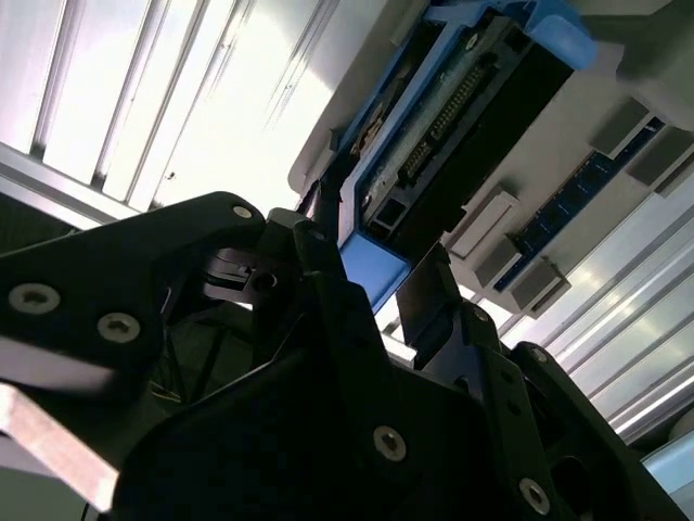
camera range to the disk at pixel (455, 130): 117 mm
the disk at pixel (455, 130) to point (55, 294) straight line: 99 mm
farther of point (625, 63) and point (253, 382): Point (625, 63)
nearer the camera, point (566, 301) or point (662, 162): Point (662, 162)
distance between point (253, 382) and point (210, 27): 236 mm
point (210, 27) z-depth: 243 mm
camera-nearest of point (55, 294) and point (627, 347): Point (55, 294)
